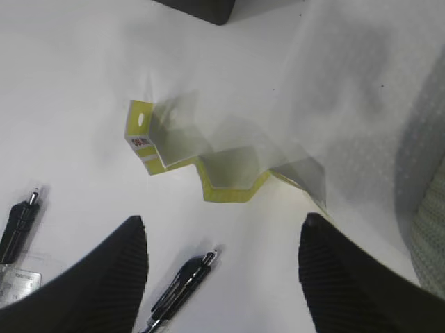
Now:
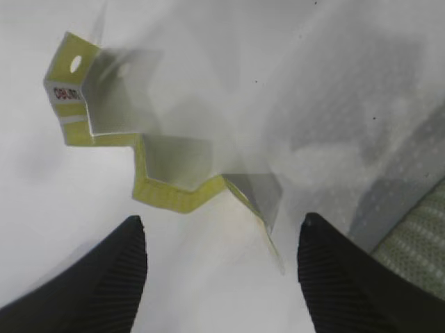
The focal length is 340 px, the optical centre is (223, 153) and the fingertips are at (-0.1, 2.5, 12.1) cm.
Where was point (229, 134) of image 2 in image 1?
[265, 135]
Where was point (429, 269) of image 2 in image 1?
out of view
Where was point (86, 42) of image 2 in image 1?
[143, 102]
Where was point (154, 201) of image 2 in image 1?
[220, 199]
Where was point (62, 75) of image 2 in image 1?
[134, 129]
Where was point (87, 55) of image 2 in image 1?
[146, 111]
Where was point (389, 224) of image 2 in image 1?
[429, 170]
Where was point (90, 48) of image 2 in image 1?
[147, 105]
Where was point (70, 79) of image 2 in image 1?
[140, 131]
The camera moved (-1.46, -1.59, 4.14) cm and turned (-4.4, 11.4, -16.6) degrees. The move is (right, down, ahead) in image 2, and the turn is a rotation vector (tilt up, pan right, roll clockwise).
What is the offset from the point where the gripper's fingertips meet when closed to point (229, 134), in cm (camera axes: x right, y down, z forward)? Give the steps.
Same point in image 1: (265, 135)
Lens distortion: small
With the camera's turn undone = (265, 135) rotated by (4.4, -11.4, 16.6) degrees = (205, 112)
Parallax in x = 205 - 229 = -24 px
Pixels from centre = 205 - 223 = -18 px
Depth = (focal length * move right - pixels from centre * move ahead) / parallax = (340 * (-1.46) - (-18) * 4.14) / (-24) = (-496.4 - (-74.52)) / (-24) = -421.88 / (-24) = 17.6 cm
Right of the camera = (x - centre x) * depth / focal length = (229 - 223) * 17.6 / 340 = 0.3 cm
Down from the camera = (y - centre y) * depth / focal length = (134 - 153) * 17.6 / 340 = -1.0 cm
Offset = (right, down, depth) - fingertips = (0.3, -1.0, 17.6) - (-0.1, 2.5, 12.1) = (0.4, -3.5, 5.5) cm
Is that point where the fingertips would close? no
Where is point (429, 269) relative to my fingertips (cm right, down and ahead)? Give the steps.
Same point in image 1: out of view, so can't triangulate
Depth: about 14.4 cm
Right of the camera = (x - centre x) * depth / focal length = (429 - 223) * 14.4 / 340 = 8.7 cm
Down from the camera = (y - centre y) * depth / focal length = (269 - 153) * 14.4 / 340 = 4.9 cm
Offset = (right, down, depth) - fingertips = (8.7, 4.9, 14.4) - (-0.1, 2.5, 12.1) = (8.8, 2.4, 2.3) cm
Is that point where the fingertips would close? no
